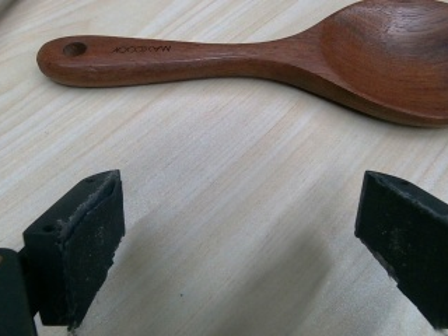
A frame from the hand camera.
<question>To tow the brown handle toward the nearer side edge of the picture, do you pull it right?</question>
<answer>No</answer>
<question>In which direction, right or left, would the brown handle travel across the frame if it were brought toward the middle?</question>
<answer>Right</answer>
